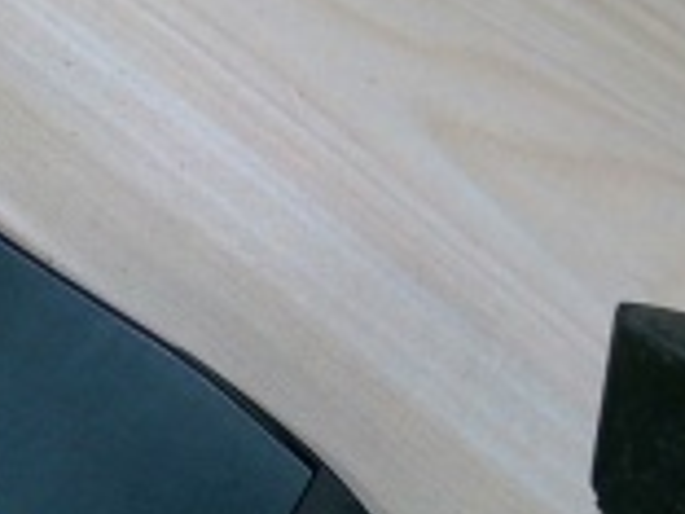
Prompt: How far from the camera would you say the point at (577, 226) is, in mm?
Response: approx. 212 mm

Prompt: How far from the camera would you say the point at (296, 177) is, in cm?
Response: approx. 20.7 cm

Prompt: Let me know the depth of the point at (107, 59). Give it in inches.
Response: approx. 8.3 in

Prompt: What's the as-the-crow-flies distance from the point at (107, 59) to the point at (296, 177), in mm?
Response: approx. 51 mm

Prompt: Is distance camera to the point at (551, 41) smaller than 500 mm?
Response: yes

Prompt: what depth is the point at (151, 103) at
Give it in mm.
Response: approx. 208 mm

